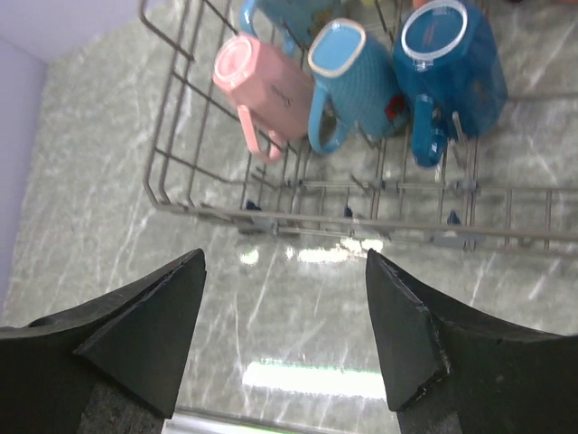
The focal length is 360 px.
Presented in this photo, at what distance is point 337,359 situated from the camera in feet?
1.291

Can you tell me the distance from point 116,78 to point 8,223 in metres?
0.392

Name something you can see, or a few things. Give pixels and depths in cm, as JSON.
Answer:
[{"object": "light blue cup", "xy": [349, 77], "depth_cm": 30.2}, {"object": "dark blue cup", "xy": [447, 63], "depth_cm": 25.1}, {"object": "pink cup", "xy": [261, 86], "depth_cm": 34.4}]

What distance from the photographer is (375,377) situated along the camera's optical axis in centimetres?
37.2

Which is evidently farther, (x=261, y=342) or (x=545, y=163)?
(x=261, y=342)

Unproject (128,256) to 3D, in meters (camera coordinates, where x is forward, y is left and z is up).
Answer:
(0.580, 0.276, -0.068)

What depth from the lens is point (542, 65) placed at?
0.361 metres

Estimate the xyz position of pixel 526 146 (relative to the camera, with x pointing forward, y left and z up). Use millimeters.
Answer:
(353, -231, 69)

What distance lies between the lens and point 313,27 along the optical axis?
432 millimetres

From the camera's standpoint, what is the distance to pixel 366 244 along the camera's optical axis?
406 millimetres

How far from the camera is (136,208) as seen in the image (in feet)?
1.952

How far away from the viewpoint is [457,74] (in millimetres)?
258

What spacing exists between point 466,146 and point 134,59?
63.7 cm

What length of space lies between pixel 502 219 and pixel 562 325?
106 millimetres

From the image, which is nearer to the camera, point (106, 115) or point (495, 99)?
point (495, 99)

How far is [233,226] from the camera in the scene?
49.2 cm

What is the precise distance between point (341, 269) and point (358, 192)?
0.308 feet

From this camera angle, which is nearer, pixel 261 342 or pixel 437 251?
pixel 437 251
